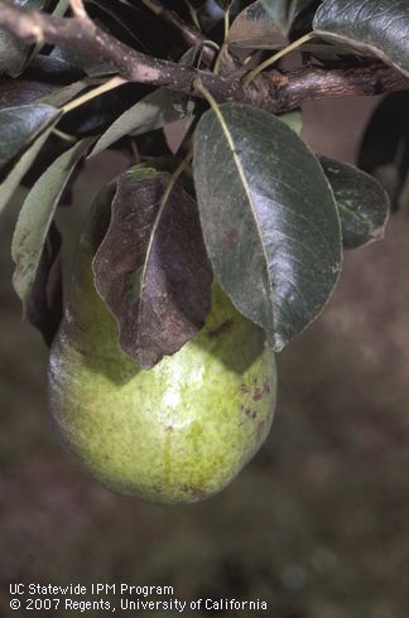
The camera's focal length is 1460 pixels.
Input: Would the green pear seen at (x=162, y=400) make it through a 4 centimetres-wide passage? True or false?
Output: false
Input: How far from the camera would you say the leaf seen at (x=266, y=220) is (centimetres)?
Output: Roughly 41.0 centimetres from the viewpoint.
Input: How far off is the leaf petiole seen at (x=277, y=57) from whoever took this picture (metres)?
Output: Its depth is about 0.452 metres.
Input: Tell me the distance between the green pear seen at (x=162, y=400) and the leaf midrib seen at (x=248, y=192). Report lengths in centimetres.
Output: Best guess: 10.1 centimetres.
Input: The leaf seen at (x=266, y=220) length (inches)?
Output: Maybe 2.6 inches.
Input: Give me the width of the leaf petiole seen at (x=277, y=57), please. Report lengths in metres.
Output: roughly 0.002 metres
